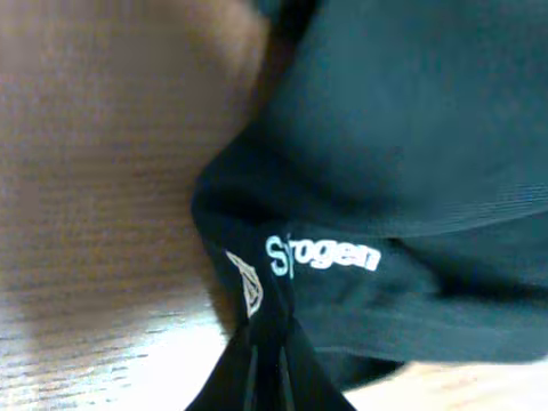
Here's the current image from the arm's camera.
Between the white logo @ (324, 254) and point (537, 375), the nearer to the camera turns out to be the white logo @ (324, 254).
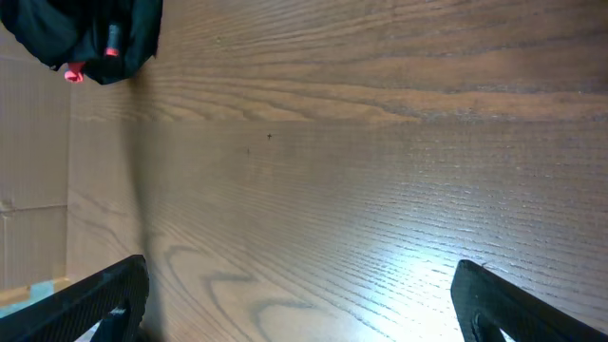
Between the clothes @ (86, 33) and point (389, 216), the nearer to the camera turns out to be point (389, 216).
